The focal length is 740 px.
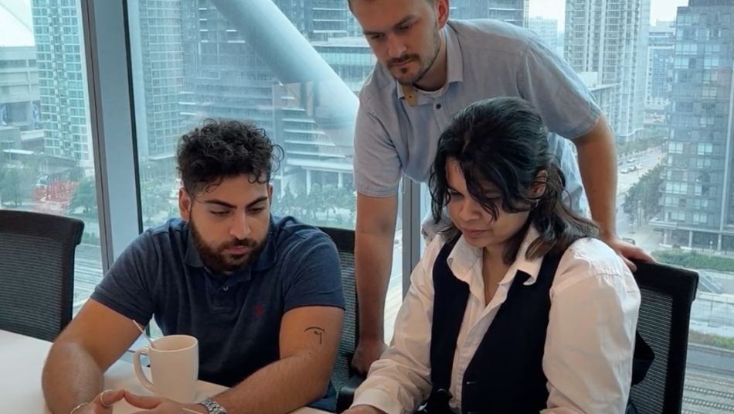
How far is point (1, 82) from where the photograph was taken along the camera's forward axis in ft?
11.2

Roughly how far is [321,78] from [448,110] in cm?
92

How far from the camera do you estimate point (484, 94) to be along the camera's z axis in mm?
1813

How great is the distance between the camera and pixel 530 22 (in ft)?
7.28

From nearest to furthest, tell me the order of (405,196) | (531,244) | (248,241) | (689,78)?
(531,244) < (248,241) < (689,78) < (405,196)

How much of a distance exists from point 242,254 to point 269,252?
83 mm

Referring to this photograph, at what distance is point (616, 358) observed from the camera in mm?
1286

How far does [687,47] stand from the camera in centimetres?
202

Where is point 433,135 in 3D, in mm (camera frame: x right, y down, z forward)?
(169, -183, 1892)

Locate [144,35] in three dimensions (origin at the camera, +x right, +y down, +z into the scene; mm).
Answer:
(-943, -722, 3137)

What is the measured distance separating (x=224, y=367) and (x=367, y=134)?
687 millimetres

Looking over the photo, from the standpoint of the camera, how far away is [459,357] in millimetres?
1454

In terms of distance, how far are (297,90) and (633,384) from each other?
1687 millimetres

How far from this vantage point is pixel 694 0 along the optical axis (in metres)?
1.97

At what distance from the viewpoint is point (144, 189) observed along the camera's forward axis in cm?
331

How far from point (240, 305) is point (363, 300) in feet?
1.03

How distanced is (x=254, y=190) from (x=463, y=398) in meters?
0.65

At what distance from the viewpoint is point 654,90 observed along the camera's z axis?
2.10 metres

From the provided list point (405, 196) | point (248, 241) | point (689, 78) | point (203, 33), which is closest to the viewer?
point (248, 241)

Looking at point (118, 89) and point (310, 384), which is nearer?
point (310, 384)

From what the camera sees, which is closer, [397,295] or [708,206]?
[708,206]

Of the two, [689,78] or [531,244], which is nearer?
[531,244]

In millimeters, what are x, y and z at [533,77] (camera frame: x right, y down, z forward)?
(395, -306, 1759)
